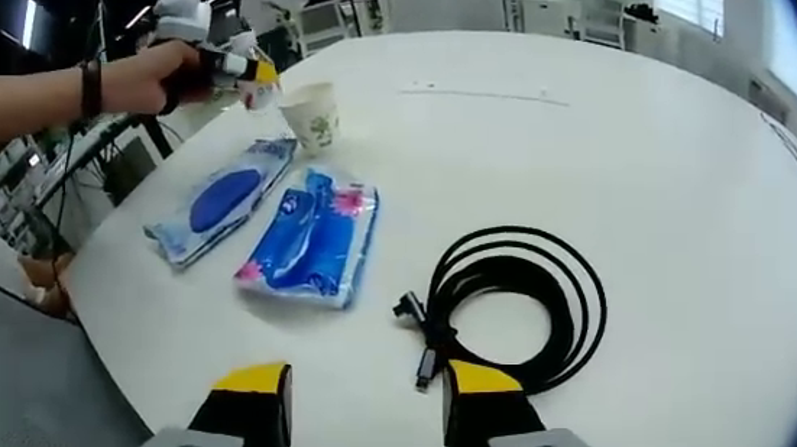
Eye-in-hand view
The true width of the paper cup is 0.061 m.
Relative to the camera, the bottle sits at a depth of 0.367 m.
